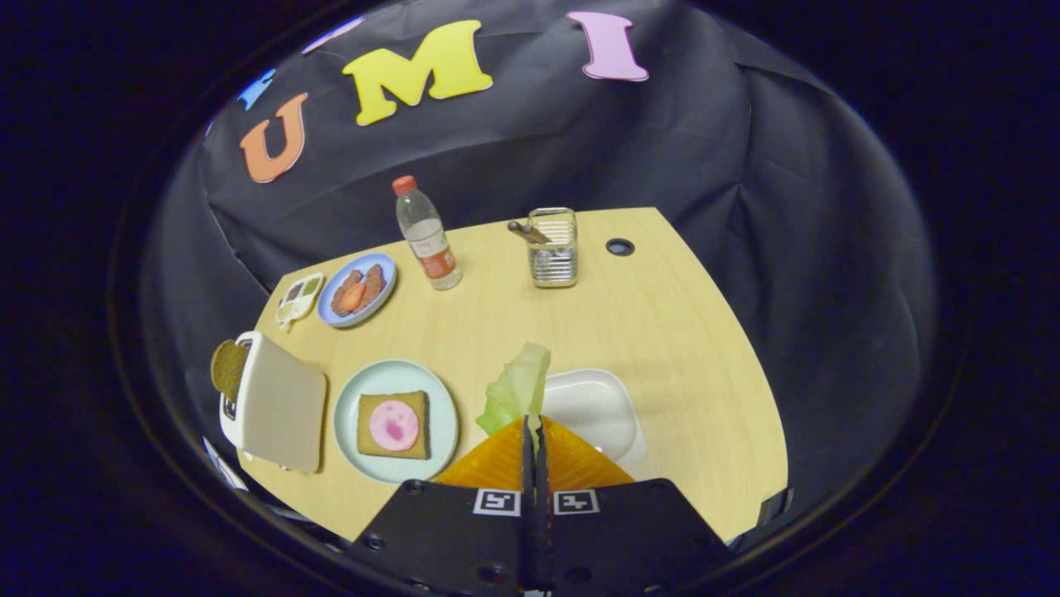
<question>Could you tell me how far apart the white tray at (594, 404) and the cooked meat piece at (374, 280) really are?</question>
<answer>47.9 centimeters.</answer>
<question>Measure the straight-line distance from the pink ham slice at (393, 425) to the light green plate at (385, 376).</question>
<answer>9.0 centimeters.</answer>
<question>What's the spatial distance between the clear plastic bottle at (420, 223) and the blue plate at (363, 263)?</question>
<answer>29.3 centimeters.</answer>
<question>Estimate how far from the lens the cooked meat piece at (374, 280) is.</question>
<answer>47.1 centimeters.</answer>
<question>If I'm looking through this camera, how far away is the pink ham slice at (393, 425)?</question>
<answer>26.3 centimeters.</answer>
